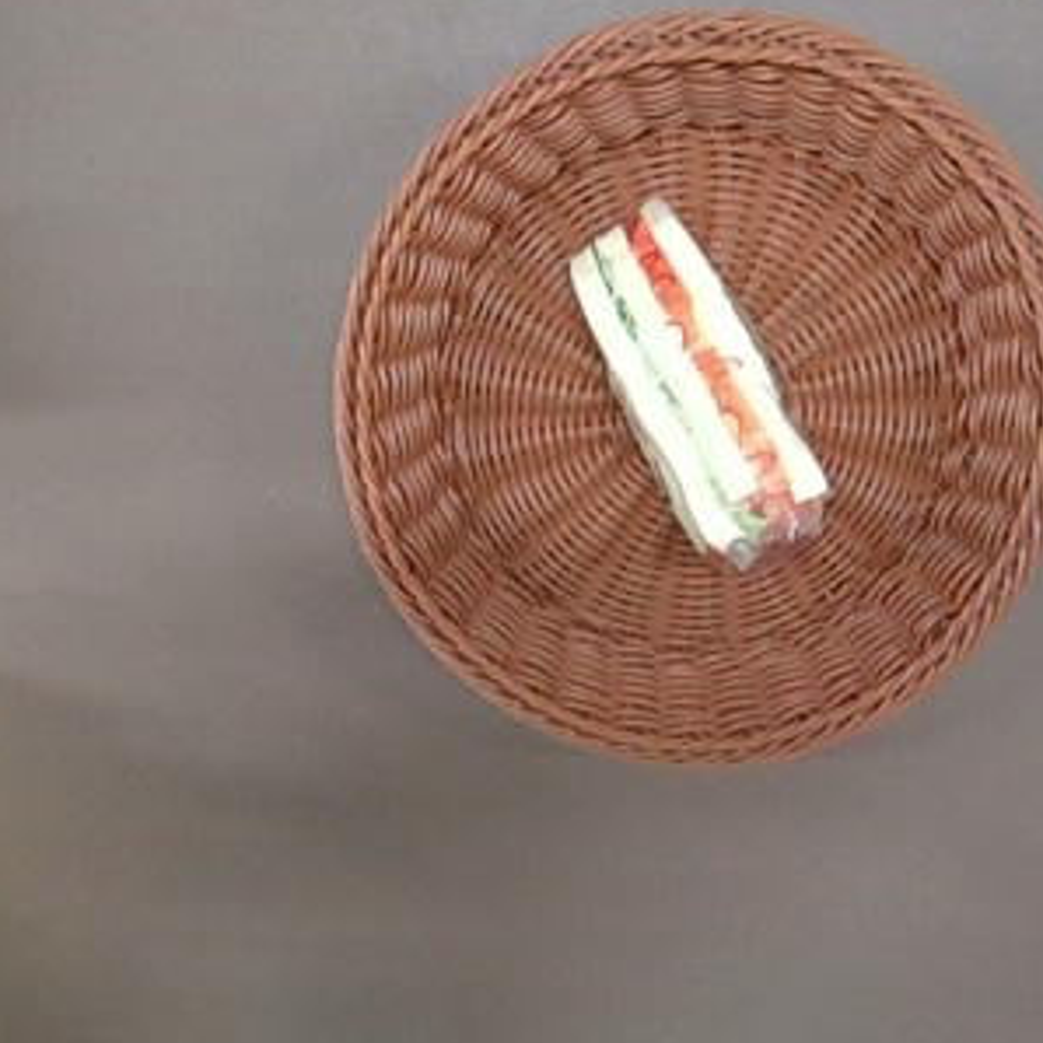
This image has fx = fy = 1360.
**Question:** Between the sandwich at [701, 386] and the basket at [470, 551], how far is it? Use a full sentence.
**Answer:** The 3D distance between the basket and the sandwich comes to 5.8 inches.

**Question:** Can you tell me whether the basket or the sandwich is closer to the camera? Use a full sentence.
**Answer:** Comparing how far the basket and the sandwich are from the camera, the nearer is the sandwich.

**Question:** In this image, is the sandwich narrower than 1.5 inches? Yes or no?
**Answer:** no

